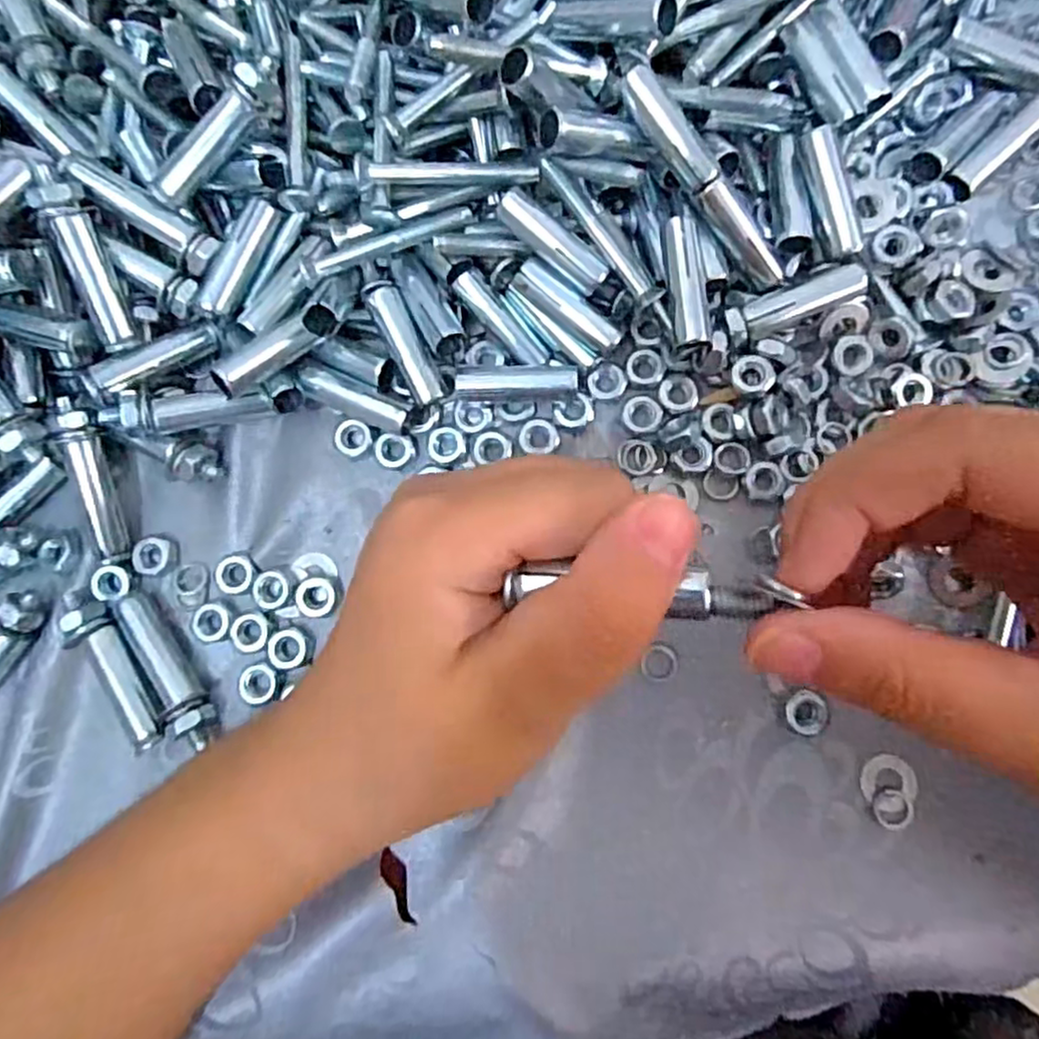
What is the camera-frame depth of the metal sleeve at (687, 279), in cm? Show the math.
Edge pixels: (677, 213), (693, 347)
Actual span parallel to the image plane ≈ 4.2 cm
Span in the image = √((693 − 677)² + (347 − 213)²) = 135 px
Focal length ≈ 700 px
Distance = focal length × actual span ÷ span in the image = 700 × 4.2 ÷ 135 = 21.8 cm
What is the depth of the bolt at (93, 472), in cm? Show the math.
Edge pixels: (61, 400), (124, 560)
Actual span parallel to the image plane ≈ 5.6 cm
Span in the image = √((124 − 61)² + (560 − 400)²) = 172 px
Distance = focal length × actual span ÷ span in the image = 700 × 5.6 ÷ 172 = 22.8 cm
